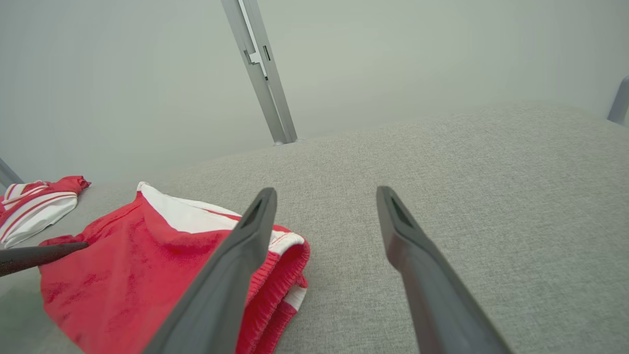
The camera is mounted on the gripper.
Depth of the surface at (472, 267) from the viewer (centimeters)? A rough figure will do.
19
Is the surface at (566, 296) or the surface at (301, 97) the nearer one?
surface at (566, 296)
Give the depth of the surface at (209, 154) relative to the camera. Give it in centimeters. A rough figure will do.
81
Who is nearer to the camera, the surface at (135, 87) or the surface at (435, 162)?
surface at (435, 162)
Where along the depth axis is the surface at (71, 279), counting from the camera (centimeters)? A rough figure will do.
25
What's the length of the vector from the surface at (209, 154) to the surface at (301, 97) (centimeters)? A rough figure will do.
36
